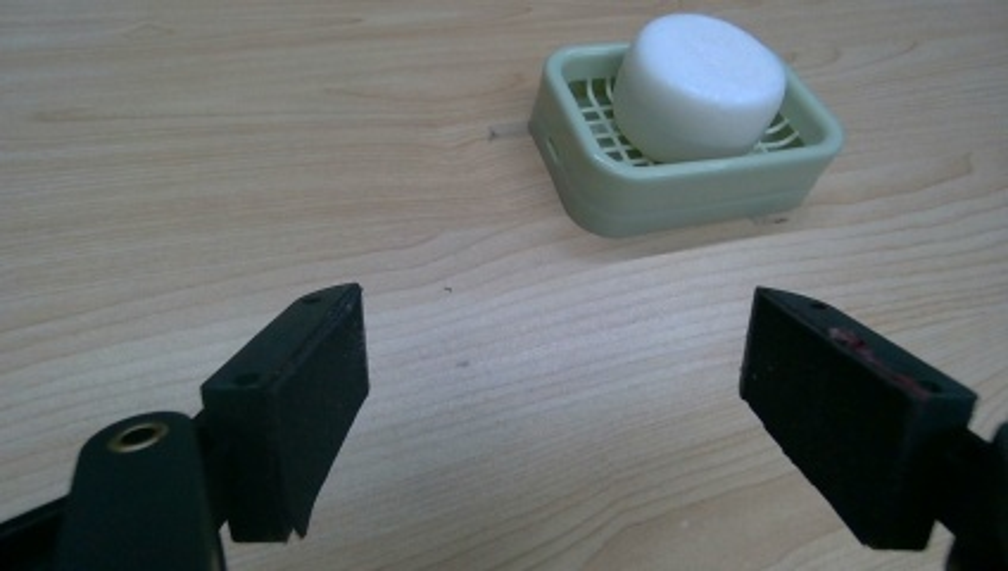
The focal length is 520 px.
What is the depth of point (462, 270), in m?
0.20
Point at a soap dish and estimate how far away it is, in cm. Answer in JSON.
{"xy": [628, 196], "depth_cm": 19.8}
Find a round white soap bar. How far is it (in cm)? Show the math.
Pixel: (697, 96)
Edges: (616, 88), (783, 88)
Apparent span = 783 - 616 = 167 px
Actual span ≈ 6.5 cm
Distance = focal length · actual span / apparent span = 520 · 6.5 / 167 = 20.2 cm
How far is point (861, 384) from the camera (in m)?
0.07
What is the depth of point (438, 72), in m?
0.26
